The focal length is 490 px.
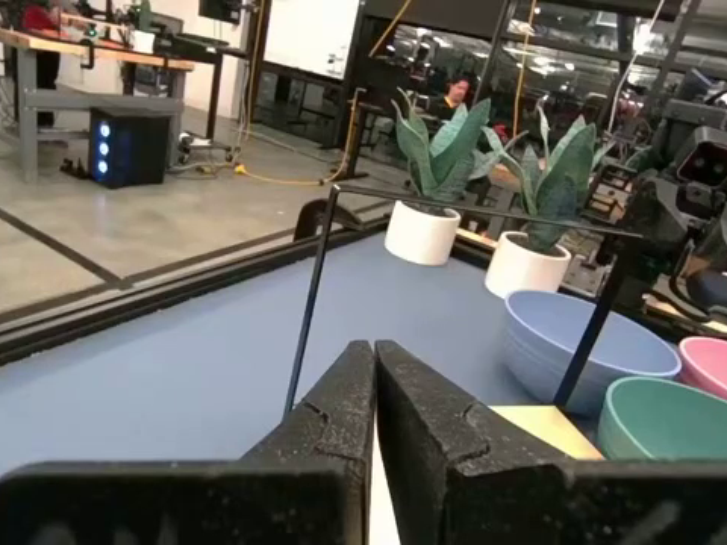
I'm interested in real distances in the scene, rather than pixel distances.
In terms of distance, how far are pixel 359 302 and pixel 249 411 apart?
0.756ft

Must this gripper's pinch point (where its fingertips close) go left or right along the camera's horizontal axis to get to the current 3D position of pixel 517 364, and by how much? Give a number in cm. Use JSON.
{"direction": "right", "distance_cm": 12.9}

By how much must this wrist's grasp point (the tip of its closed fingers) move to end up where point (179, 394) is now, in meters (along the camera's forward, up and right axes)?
(0.199, -0.059, -0.122)

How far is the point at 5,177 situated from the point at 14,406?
120.06 inches

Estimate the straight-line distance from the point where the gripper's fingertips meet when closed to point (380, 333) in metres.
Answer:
0.360

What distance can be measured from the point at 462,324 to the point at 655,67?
3532 mm

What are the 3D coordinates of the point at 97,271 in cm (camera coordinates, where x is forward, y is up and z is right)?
(194.0, 0.3, -109.8)

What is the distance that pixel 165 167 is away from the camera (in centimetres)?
312.9

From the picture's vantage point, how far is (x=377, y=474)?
24.7cm

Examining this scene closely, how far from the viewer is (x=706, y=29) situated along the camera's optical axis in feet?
10.458

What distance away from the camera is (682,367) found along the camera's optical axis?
44.7 cm

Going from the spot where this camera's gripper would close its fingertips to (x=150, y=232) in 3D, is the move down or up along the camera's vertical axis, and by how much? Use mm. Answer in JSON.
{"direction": "up", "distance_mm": 222}

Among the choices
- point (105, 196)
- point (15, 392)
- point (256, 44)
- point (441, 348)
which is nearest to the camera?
point (15, 392)

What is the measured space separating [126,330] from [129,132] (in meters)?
2.828

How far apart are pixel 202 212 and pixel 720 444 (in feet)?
9.038

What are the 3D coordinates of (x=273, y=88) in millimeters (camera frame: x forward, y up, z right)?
(4060, 1537, -759)

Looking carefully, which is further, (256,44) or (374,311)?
(256,44)

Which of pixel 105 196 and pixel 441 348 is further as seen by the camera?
pixel 105 196

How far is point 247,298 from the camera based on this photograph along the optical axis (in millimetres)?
463

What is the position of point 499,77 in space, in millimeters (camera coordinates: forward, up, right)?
(3384, 1312, 906)

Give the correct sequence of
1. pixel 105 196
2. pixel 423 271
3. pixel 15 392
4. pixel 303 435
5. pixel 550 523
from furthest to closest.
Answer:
pixel 105 196 > pixel 423 271 > pixel 15 392 > pixel 303 435 > pixel 550 523

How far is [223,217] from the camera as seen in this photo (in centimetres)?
283.0

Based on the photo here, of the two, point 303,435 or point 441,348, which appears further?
point 441,348

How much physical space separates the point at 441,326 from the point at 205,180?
3.111 meters

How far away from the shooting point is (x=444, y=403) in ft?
0.246

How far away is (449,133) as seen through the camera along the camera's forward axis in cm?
65.4

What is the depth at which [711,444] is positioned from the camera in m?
0.372
